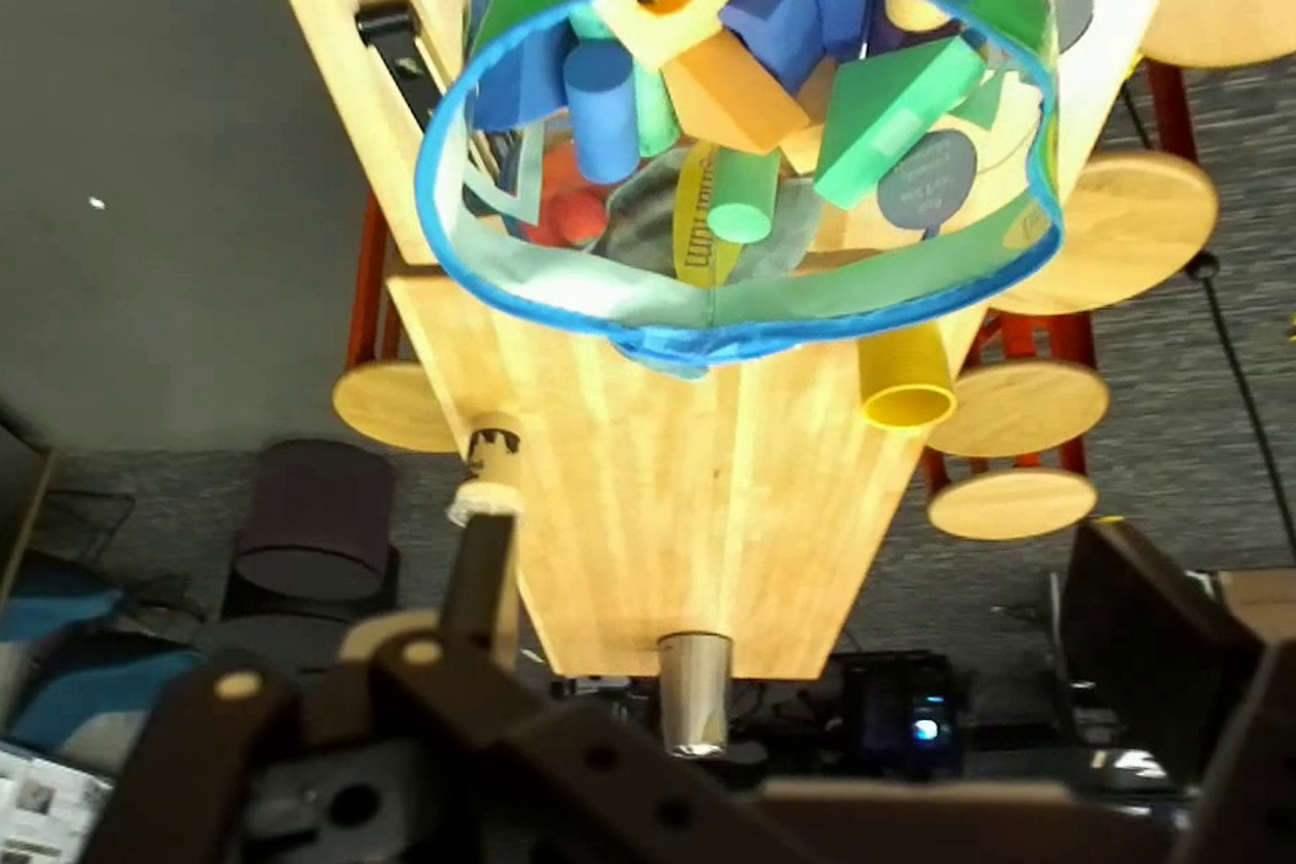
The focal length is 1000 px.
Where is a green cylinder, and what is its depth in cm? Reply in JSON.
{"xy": [745, 171], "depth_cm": 59.9}
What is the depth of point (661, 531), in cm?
159.7
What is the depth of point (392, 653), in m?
0.111
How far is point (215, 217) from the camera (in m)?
2.524
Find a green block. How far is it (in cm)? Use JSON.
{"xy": [902, 86], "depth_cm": 54.2}
